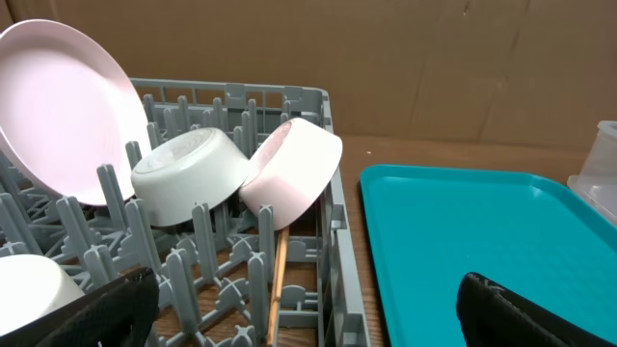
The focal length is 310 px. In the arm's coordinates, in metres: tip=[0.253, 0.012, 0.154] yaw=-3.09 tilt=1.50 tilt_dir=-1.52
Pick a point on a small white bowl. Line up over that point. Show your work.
Small white bowl: pixel (293, 169)
Where the gripper would land: below the picture
Gap right in the picture ~ -0.010 m
Gap up in the picture ~ 0.166 m
Picture right, in the arm's axes = (cos(yaw), sin(yaw)) = (cos(-3.09), sin(-3.09)) = (-0.999, -0.052)
Picture up, in the arm's axes = (-sin(yaw), cos(yaw)) = (0.052, -0.999)
Move = gap right * picture right + gap up * picture up = -0.010 * (-0.999, -0.052) + 0.166 * (0.052, -0.999) = (0.019, -0.165) m
Goal = tip + move = (0.253, 0.012) + (0.019, -0.165) = (0.272, -0.153) m
Distance to move = sqrt(0.019**2 + (-0.165)**2) = 0.166 m
Lined up before the move (within 0.02 m)? 0.166 >= 0.02, so no
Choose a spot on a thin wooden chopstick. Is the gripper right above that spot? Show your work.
Thin wooden chopstick: pixel (277, 280)
Where the gripper would land: below the picture
Gap right in the picture ~ -0.018 m
Gap up in the picture ~ 0.114 m
Picture right, in the arm's axes = (cos(yaw), sin(yaw)) = (cos(-3.09), sin(-3.09)) = (-0.999, -0.052)
Picture up, in the arm's axes = (-sin(yaw), cos(yaw)) = (0.052, -0.999)
Move = gap right * picture right + gap up * picture up = -0.018 * (-0.999, -0.052) + 0.114 * (0.052, -0.999) = (0.024, -0.113) m
Goal = tip + move = (0.253, 0.012) + (0.024, -0.113) = (0.277, -0.101) m
Distance to move = sqrt(0.024**2 + (-0.113)**2) = 0.116 m
Lined up (within 0.02 m)? 0.116 >= 0.02, so no
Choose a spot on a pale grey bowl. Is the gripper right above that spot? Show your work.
Pale grey bowl: pixel (188, 178)
Where the gripper would land: below the picture
Gap right in the picture ~ -0.099 m
Gap up in the picture ~ 0.161 m
Picture right, in the arm's axes = (cos(yaw), sin(yaw)) = (cos(-3.09), sin(-3.09)) = (-0.999, -0.052)
Picture up, in the arm's axes = (-sin(yaw), cos(yaw)) = (0.052, -0.999)
Move = gap right * picture right + gap up * picture up = -0.099 * (-0.999, -0.052) + 0.161 * (0.052, -0.999) = (0.107, -0.156) m
Goal = tip + move = (0.253, 0.012) + (0.107, -0.156) = (0.360, -0.144) m
Distance to move = sqrt(0.107**2 + (-0.156)**2) = 0.189 m
Lined up (within 0.02 m)? 0.189 >= 0.02, so no
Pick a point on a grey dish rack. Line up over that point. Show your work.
Grey dish rack: pixel (332, 226)
Where the gripper would land: below the picture
Gap right in the picture ~ 0.022 m
Gap up in the picture ~ 0.115 m
Picture right, in the arm's axes = (cos(yaw), sin(yaw)) = (cos(-3.09), sin(-3.09)) = (-0.999, -0.052)
Picture up, in the arm's axes = (-sin(yaw), cos(yaw)) = (0.052, -0.999)
Move = gap right * picture right + gap up * picture up = 0.022 * (-0.999, -0.052) + 0.115 * (0.052, -0.999) = (-0.016, -0.116) m
Goal = tip + move = (0.253, 0.012) + (-0.016, -0.116) = (0.237, -0.104) m
Distance to move = sqrt((-0.016)**2 + (-0.116)**2) = 0.117 m
Lined up before the move (within 0.02 m)? 0.117 >= 0.02, so no
